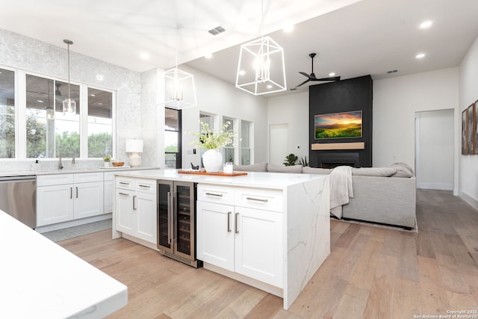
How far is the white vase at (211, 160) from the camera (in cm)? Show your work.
Opposite edges: (212, 149), (212, 172)
True span ≈ 26.4 cm
Apparent span = 172 - 149 = 23 px
Focal length ≈ 240 px
Distance from the camera = focal length * true span / apparent span = 240 * 26.4 / 23 = 275.5 cm
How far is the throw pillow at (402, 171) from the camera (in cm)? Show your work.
Opposite edges: (392, 175), (413, 176)
True span ≈ 30.2 cm
Apparent span = sqrt((413 - 392)^2 + (176 - 175)^2) = 21 px
Distance from the camera = focal length * true span / apparent span = 240 * 30.2 / 21 = 345.1 cm
